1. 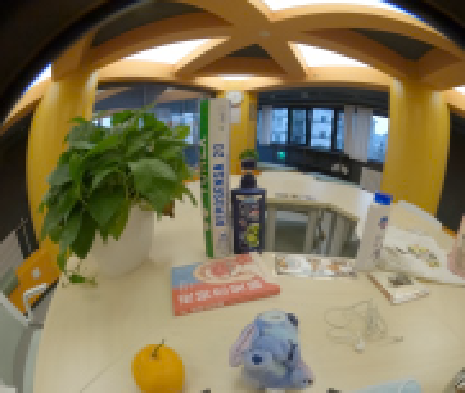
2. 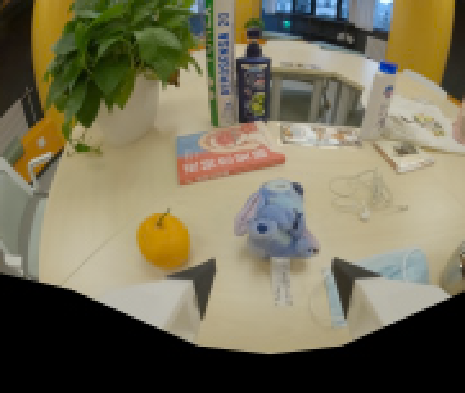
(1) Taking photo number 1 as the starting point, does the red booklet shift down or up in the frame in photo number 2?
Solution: up
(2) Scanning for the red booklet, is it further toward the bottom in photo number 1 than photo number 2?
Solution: yes
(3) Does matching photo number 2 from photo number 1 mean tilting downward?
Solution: yes
